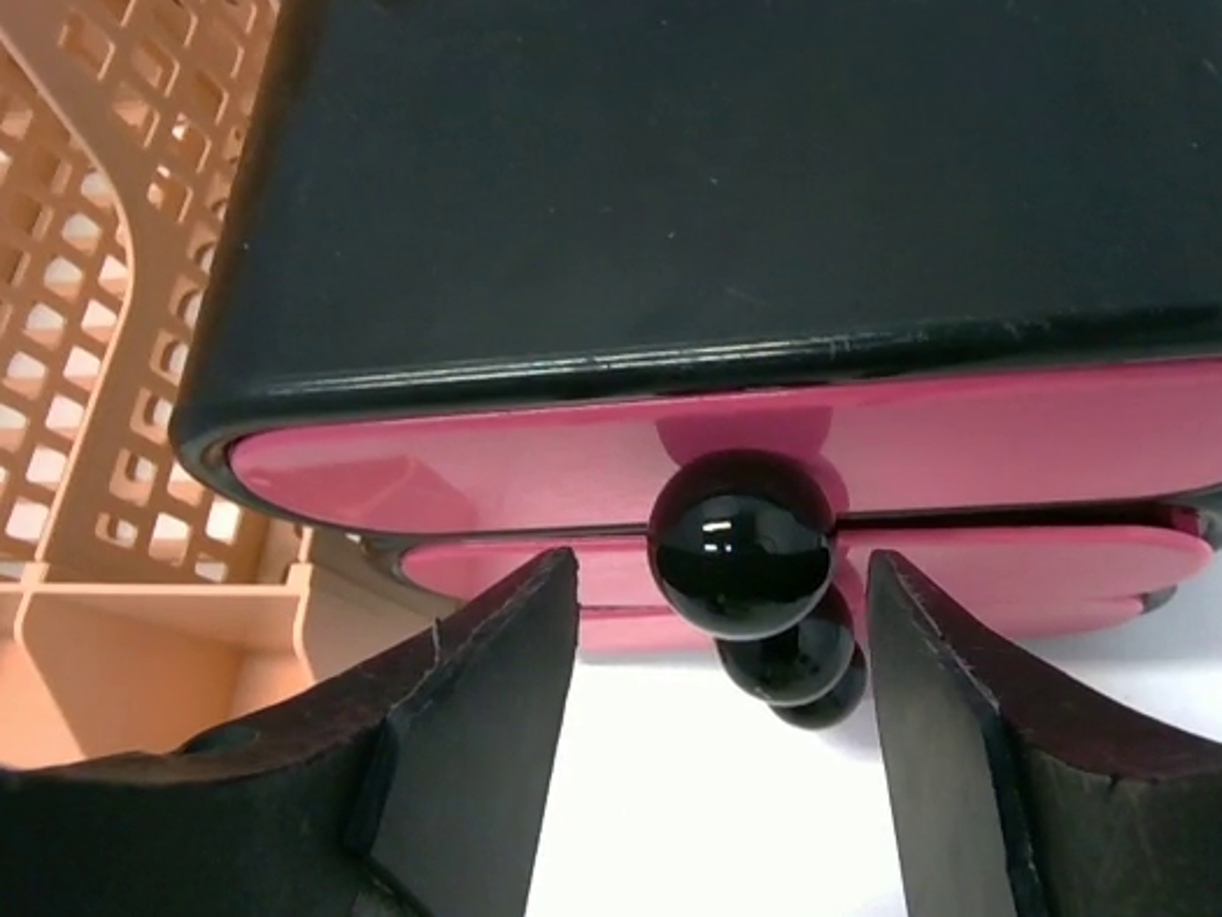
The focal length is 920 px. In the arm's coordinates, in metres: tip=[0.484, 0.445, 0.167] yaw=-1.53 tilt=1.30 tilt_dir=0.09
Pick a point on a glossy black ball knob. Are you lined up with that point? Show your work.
Glossy black ball knob: pixel (741, 545)
Going straight down, the gripper lands at: (716, 571)
Gap right in the image ≈ 0.007 m
Gap up in the image ≈ -0.001 m
Image right, in the arm's axes = (cos(yaw), sin(yaw)) = (cos(-1.53), sin(-1.53)) = (0.041, -0.999)
Image up, in the arm's axes = (-sin(yaw), cos(yaw)) = (0.999, 0.041)
Move = gap right × image right + gap up × image up = 0.007 × (0.041, -0.999) + (-0.001) × (0.999, 0.041) = (-0.001, -0.007) m
Goal = tip + move = (0.484, 0.445) + (-0.001, -0.007) = (0.483, 0.438) m
Length of the move = √((-0.001)² + (-0.007)²) = 0.007 m
Lined up (within 0.02 m)? 0.007 < 0.02, so yes
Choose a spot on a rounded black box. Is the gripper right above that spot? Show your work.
Rounded black box: pixel (778, 138)
Going straight down, the gripper lands at: (716, 571)
Gap right in the image ≈ 0.017 m
Gap up in the image ≈ 0.055 m
Image right, in the arm's axes = (cos(yaw), sin(yaw)) = (cos(-1.53), sin(-1.53)) = (0.041, -0.999)
Image up, in the arm's axes = (-sin(yaw), cos(yaw)) = (0.999, 0.041)
Move = gap right × image right + gap up × image up = 0.017 × (0.041, -0.999) + 0.055 × (0.999, 0.041) = (0.056, -0.015) m
Goal = tip + move = (0.484, 0.445) + (0.056, -0.015) = (0.540, 0.430) m
Length of the move = √(0.056² + (-0.015)²) = 0.058 m
Lined up (within 0.02 m)? 0.058 ≥ 0.02, so no
